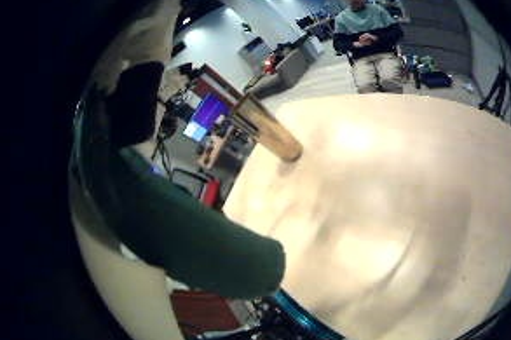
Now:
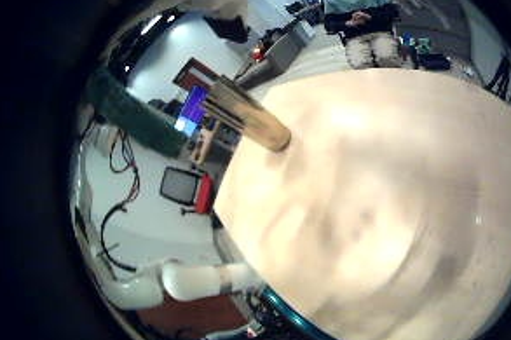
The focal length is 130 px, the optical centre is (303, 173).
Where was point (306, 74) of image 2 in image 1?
[314, 89]
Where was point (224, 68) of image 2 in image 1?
[235, 78]
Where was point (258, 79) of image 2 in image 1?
[269, 90]
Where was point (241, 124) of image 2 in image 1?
[260, 136]
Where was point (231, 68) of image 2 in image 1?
[242, 78]
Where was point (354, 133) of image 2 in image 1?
[359, 150]
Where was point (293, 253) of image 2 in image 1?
[299, 255]
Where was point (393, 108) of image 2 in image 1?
[394, 130]
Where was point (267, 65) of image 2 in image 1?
[278, 78]
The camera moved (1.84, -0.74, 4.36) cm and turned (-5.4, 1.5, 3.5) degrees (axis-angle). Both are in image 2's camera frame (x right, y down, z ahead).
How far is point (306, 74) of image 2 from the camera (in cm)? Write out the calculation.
Same point in image 1: (314, 89)
Lens distortion: too large to triangulate
Depth by eye ≈ 178.8 cm
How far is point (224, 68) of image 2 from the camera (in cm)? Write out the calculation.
Same point in image 1: (235, 78)
Lens distortion: too large to triangulate
Depth by eye ≈ 265.0 cm
